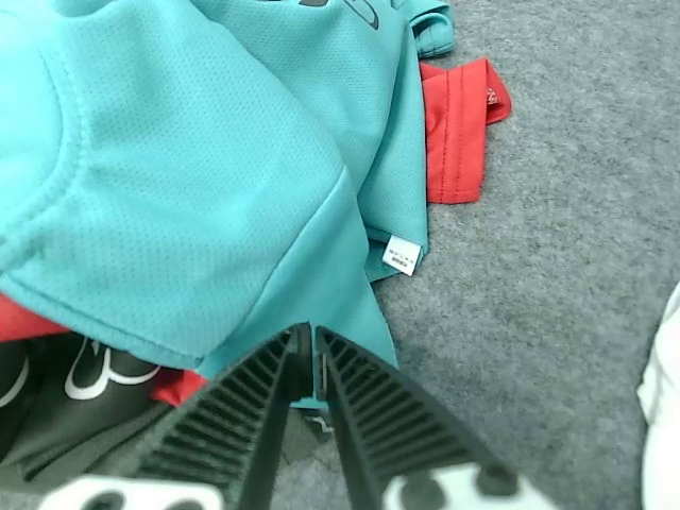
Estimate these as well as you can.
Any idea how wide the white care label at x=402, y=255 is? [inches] Close to 0.5 in.
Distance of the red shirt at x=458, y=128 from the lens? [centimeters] It's roughly 21.0 cm from the lens.
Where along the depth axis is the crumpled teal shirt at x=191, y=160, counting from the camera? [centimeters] Around 12.0 cm.
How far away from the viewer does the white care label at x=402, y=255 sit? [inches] Roughly 7.6 in.
